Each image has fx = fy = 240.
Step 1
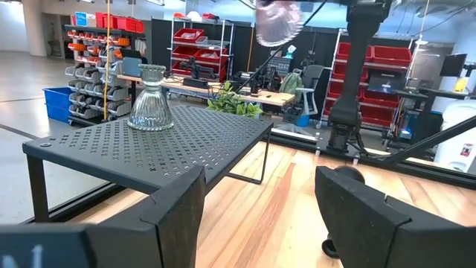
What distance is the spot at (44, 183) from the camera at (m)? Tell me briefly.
Approximately 0.3 metres.
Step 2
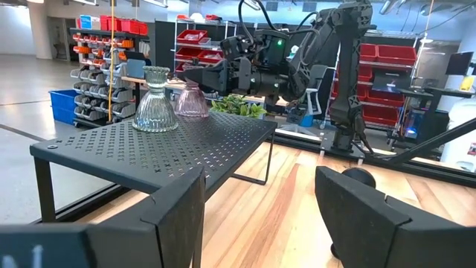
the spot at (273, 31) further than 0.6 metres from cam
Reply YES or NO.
NO.
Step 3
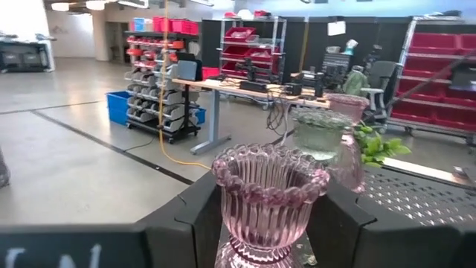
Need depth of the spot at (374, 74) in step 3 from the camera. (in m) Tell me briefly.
Close to 3.1 metres.
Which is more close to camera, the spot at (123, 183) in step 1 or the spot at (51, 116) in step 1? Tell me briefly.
The spot at (123, 183) in step 1 is closer.
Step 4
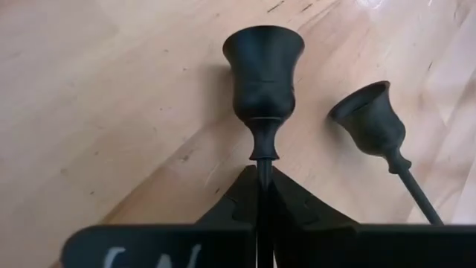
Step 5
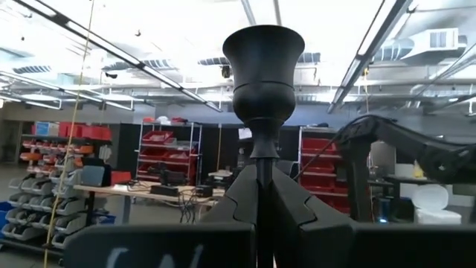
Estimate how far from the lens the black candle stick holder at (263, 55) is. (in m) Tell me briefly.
About 0.1 metres.
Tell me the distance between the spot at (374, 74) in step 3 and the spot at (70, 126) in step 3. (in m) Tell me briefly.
Roughly 4.0 metres in a straight line.
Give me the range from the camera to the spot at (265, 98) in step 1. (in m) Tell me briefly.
I'd estimate 2.2 metres.
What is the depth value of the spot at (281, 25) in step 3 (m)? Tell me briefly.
Roughly 4.6 metres.
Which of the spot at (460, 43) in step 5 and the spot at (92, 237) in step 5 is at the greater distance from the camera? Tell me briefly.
the spot at (460, 43) in step 5
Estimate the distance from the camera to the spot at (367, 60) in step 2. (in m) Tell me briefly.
Its depth is about 4.0 metres.
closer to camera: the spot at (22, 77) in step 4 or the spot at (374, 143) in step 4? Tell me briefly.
The spot at (22, 77) in step 4 is in front.
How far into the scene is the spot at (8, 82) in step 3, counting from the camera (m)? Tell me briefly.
Roughly 4.8 metres from the viewpoint.
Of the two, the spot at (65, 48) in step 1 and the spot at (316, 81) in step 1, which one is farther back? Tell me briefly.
That's the spot at (65, 48) in step 1.
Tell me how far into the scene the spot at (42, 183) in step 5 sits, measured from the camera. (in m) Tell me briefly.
Somewhere near 2.5 metres.
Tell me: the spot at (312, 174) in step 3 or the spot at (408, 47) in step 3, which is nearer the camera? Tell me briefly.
the spot at (312, 174) in step 3
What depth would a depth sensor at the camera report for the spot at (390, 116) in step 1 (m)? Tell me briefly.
Roughly 3.9 metres from the viewpoint.
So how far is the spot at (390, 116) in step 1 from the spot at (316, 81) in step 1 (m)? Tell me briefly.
I get 1.5 metres.
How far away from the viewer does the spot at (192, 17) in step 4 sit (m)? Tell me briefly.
Close to 0.1 metres.
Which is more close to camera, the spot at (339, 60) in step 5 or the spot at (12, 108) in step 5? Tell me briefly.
The spot at (339, 60) in step 5 is nearer.
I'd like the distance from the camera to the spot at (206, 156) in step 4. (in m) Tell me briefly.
0.1 metres from the camera.
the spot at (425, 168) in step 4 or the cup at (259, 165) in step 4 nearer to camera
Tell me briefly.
The cup at (259, 165) in step 4 is in front.
